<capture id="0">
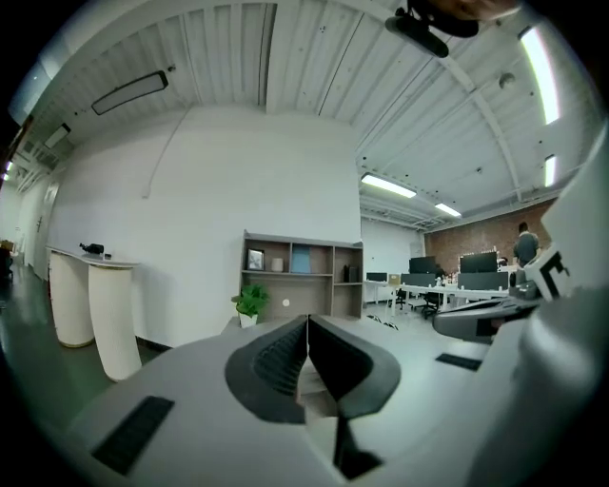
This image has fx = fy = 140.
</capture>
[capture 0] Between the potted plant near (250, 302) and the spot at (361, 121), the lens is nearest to the potted plant near (250, 302).
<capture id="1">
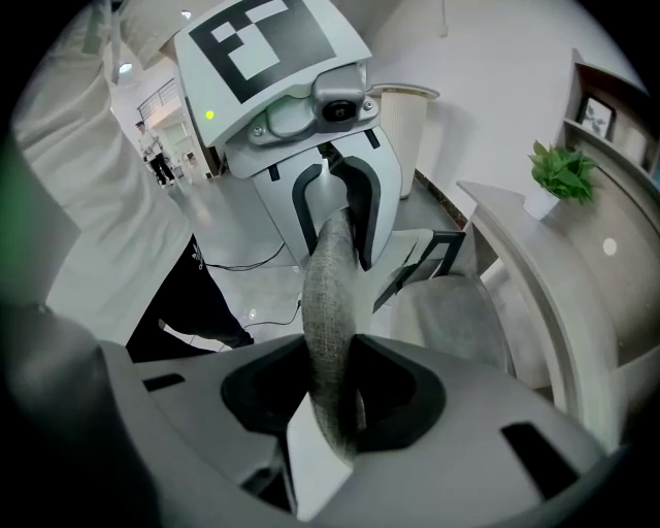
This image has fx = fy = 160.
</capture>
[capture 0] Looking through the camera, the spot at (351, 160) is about 1353 mm away.
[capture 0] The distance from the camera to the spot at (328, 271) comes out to 1052 mm.
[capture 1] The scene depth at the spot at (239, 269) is 1171 mm.
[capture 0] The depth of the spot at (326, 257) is 1100 mm.
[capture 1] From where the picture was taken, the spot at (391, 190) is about 102 mm away.
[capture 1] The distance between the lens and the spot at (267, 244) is 1164 mm.
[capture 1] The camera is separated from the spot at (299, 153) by 87 mm.
